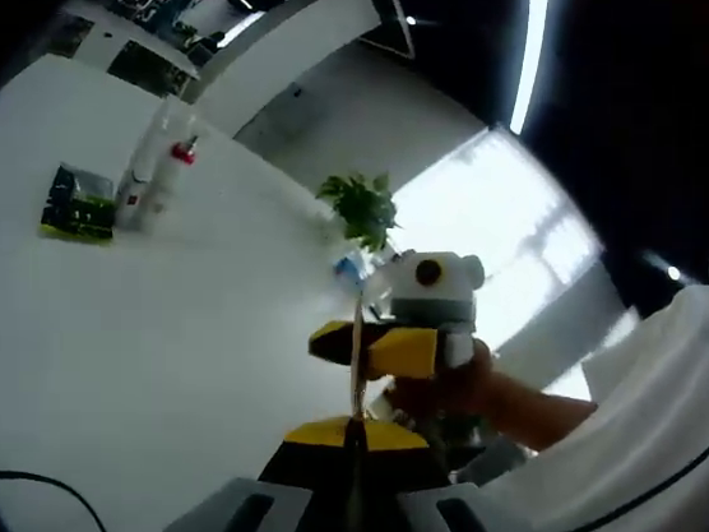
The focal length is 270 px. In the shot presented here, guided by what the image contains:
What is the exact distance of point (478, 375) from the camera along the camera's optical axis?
218mm

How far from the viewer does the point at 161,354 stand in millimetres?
229

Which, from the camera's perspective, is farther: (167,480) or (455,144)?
(455,144)

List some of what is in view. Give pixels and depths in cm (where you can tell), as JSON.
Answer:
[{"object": "green-and-black packet", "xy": [78, 203]}, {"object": "white table", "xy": [129, 346], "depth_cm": 19.7}, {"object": "red cap", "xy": [184, 153], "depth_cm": 29.7}, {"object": "potted plant", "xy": [362, 208], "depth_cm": 108.9}, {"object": "black cable", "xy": [41, 479]}]

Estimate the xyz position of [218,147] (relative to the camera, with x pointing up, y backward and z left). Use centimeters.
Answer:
(44.0, -82.0, 48.4)

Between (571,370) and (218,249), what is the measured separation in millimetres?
3003

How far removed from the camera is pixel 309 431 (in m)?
0.088

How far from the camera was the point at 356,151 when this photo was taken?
2660 mm

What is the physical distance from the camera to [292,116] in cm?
288.5

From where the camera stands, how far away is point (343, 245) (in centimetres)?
112.0

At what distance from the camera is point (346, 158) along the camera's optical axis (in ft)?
8.803

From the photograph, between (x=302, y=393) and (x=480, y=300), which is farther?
(x=480, y=300)

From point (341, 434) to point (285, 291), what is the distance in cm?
50.2

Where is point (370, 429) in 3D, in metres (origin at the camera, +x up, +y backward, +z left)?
(-0.064, -0.092, -0.006)

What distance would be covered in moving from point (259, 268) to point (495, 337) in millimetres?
2294

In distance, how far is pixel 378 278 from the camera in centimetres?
102.2

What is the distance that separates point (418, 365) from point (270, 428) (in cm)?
26.0

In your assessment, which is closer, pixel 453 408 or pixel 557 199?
pixel 453 408
